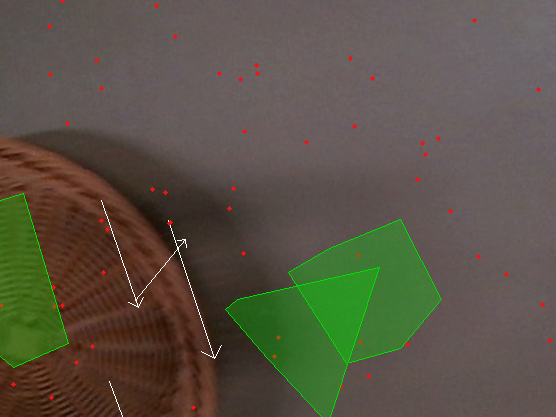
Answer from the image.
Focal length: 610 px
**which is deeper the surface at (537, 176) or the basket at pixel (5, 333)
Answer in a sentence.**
Measured from the camera, the farther of the surface at (537, 176) and the basket at pixel (5, 333) is the basket at pixel (5, 333).

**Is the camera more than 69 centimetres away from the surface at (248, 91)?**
Nope

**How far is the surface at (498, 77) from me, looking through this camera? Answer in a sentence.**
The camera's distance to the surface at (498, 77) comes out to 35.0 centimetres.

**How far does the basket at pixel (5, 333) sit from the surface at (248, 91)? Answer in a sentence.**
Between the surface at (248, 91) and the basket at pixel (5, 333), the distance is 24.1 centimetres.

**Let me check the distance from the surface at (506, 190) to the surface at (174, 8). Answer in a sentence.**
A string stretched from the surface at (506, 190) to the surface at (174, 8) would measure 23.0 centimetres.

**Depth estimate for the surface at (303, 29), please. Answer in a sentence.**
The surface at (303, 29) is at a depth of 36.8 centimetres.

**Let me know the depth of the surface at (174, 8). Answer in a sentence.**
The z-distance from the camera to the surface at (174, 8) is 38.2 centimetres.

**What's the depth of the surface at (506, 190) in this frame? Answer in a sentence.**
The camera's distance to the surface at (506, 190) comes out to 36.0 centimetres.

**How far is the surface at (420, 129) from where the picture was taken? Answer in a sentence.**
The camera sees the surface at (420, 129) at a depth of 36.4 centimetres.

